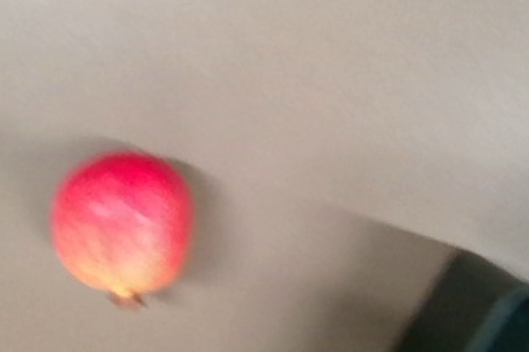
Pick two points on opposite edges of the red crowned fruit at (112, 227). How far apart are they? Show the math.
Actual span ≈ 7.5 cm
Edge pixels: (51, 227), (192, 227)
Span in pixels = 192 - 51 = 141 px
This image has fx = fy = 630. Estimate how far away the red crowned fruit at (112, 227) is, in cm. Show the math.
Distance from the camera = focal length · actual span / span in pixels = 630 · 7.5 / 141 = 33.5 cm
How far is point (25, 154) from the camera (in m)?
0.391
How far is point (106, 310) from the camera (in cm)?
40.1
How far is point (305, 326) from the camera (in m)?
0.390
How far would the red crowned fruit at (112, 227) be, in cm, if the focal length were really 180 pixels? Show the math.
Distance from the camera = focal length · actual span / span in pixels = 180 · 7.5 / 141 = 9.6 cm
